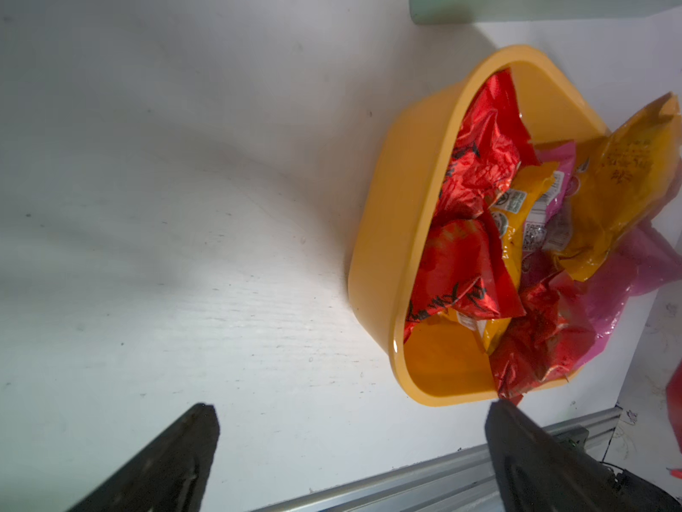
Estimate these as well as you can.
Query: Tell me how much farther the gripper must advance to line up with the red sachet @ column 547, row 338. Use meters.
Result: Approx. 0.06 m
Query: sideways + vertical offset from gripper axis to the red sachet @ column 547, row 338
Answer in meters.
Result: 0.11 m right, then 0.02 m down
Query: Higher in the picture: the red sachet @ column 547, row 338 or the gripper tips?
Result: The red sachet @ column 547, row 338
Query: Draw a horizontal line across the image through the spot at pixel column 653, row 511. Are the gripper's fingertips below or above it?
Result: Above
